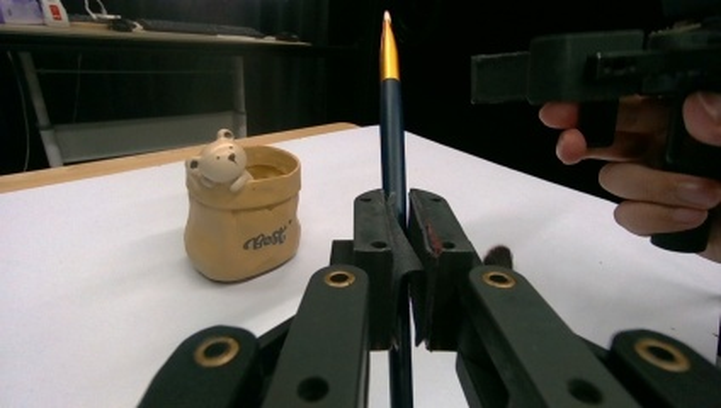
> Camera distance of the dark-handled brush located at (x=391, y=128) (cm)?
Approx. 10.2 cm
> Identify whichever of the spot at pixel (x=238, y=147) and the spot at pixel (x=454, y=153) lies farther from the camera.
The spot at pixel (x=454, y=153)
> Which is farther out, the spot at pixel (x=315, y=352) or the tan bear cup located at (x=242, y=218)?
The tan bear cup located at (x=242, y=218)
> Between the spot at pixel (x=165, y=177) and the spot at pixel (x=453, y=320), which is nearer the lens?
The spot at pixel (x=453, y=320)
> Give me the range from the camera to the spot at pixel (x=99, y=186). (in cm)
Approx. 37.0 cm
> need distance the spot at pixel (x=454, y=153) to the spot at pixel (x=198, y=283)
(in cm)
Approx. 42.9 cm
> the depth at the spot at pixel (x=198, y=283) (cm)?
Approx. 26.1 cm
